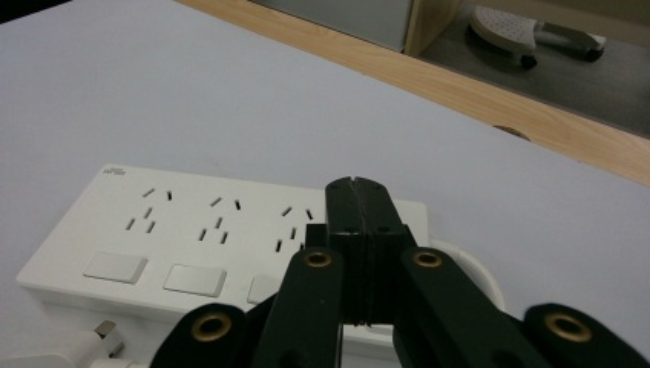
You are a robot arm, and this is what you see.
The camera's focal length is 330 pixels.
the switch at <115, 267> physical width - 0.013 m.
the switch at <115, 267> end-to-end length - 0.029 m.
sensor-to-white rectangular plastic power strip at <170, 241> distance - 0.183 m.
depth to the switch at <115, 267> - 0.172 m.
direct distance the white rectangular plastic power strip at <170, 241>–the switch at <115, 267> - 0.029 m.
